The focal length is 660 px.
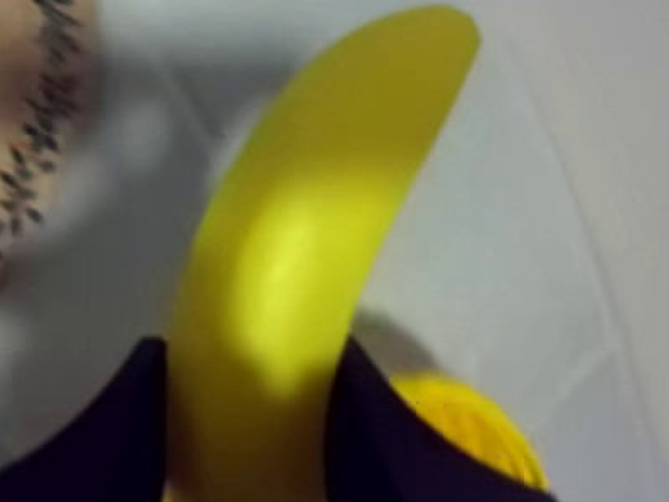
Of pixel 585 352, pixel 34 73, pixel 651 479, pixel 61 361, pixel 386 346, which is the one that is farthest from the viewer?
pixel 651 479

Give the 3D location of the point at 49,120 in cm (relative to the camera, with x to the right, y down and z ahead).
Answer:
(-12.3, -5.7, 26.2)

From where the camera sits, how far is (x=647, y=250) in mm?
393

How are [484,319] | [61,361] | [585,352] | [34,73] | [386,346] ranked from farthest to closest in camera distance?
[585,352]
[484,319]
[386,346]
[61,361]
[34,73]

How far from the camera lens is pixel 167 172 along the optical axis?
11.78 inches

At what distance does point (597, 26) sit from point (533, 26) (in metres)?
0.044

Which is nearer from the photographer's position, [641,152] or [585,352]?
[641,152]

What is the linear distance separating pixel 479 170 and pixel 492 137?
2.3cm

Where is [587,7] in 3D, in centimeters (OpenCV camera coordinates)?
(14.3, -13.4, 32.9)

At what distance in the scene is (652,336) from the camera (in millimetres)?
425

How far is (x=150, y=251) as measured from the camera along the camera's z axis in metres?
0.299

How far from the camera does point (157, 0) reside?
0.290 metres

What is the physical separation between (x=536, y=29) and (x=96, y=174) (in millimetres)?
261

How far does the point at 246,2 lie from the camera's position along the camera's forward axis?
1.016 feet

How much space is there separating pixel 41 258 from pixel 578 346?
33.8cm

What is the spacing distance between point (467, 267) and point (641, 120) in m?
0.135

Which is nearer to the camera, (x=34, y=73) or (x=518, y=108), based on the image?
(x=34, y=73)

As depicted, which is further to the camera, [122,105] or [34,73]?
[122,105]

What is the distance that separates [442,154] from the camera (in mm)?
365

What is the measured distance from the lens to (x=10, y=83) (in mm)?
256

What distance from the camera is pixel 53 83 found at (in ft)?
0.859

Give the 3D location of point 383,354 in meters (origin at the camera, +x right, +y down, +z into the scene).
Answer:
(0.027, 0.057, 0.357)

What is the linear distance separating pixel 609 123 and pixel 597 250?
0.315 ft
